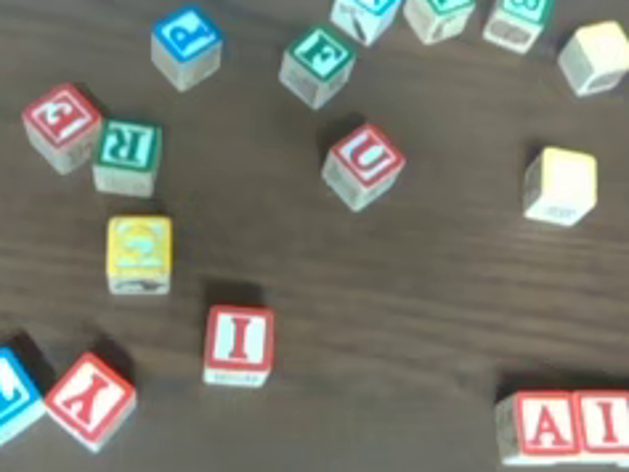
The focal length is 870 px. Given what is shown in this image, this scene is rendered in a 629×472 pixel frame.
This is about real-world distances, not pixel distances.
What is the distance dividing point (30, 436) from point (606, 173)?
34.8 centimetres

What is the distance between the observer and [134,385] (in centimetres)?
42.4

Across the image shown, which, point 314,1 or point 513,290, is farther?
point 314,1

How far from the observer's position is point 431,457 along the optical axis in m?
0.44

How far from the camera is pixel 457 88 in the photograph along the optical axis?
0.52 meters

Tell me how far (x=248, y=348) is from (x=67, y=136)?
0.14 meters

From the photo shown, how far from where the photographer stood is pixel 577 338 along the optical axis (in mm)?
472

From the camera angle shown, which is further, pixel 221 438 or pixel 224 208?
pixel 224 208

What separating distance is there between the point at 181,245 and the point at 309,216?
71 millimetres

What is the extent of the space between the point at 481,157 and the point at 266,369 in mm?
188

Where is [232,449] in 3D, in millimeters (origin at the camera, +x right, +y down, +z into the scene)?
(-40, 101, 422)

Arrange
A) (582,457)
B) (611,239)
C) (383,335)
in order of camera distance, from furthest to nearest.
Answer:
1. (611,239)
2. (383,335)
3. (582,457)

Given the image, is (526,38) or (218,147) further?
(526,38)

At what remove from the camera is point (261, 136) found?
1.596ft

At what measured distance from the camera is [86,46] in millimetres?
490

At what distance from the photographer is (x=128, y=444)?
1.360 feet

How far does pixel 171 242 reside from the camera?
1.490ft

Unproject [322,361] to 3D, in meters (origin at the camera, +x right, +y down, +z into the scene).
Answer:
(0.004, 0.063, 0.444)

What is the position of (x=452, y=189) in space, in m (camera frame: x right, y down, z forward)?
(0.078, -0.027, 0.493)

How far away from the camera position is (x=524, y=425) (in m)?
0.42

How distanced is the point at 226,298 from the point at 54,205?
0.340 ft

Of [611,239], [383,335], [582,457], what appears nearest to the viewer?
[582,457]

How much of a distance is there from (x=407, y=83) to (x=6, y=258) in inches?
9.80
